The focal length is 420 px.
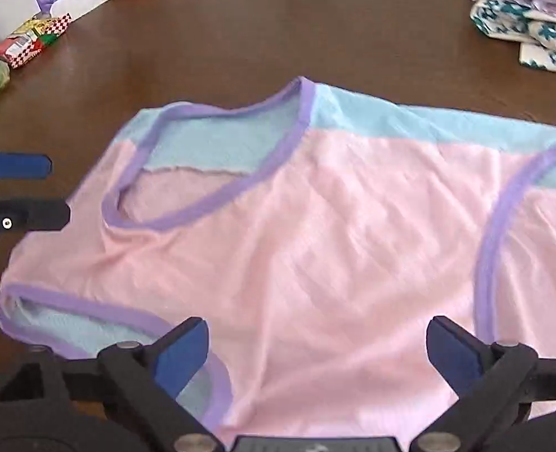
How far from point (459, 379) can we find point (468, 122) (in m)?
0.229

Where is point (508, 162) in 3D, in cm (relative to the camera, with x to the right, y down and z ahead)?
(15.2, -4.2, 24.4)

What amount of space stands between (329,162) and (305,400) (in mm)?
152

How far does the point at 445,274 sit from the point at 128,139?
0.268 meters

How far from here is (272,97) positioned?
327 mm

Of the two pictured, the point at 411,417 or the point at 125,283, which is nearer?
the point at 411,417

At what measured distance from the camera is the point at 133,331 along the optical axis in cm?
23.5

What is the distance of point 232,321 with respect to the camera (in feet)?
0.728

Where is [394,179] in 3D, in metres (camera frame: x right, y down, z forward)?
(0.073, -0.029, 0.254)

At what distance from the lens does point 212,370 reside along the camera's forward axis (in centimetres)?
20.8

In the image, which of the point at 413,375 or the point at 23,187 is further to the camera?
the point at 23,187

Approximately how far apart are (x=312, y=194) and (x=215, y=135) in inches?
4.16

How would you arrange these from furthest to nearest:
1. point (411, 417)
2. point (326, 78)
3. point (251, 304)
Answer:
point (326, 78) → point (251, 304) → point (411, 417)

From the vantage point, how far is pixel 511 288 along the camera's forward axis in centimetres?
19.6

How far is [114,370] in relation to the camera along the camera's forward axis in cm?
7.9

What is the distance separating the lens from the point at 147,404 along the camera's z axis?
2.62 inches

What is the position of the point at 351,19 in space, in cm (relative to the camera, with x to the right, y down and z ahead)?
(7.6, -22.2, 40.5)

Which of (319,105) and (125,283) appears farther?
(319,105)

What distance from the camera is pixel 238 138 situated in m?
0.312

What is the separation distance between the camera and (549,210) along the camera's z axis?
21.8 centimetres

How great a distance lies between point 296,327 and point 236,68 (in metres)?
0.273

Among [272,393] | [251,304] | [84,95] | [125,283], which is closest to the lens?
[272,393]

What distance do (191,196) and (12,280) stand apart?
0.156 meters
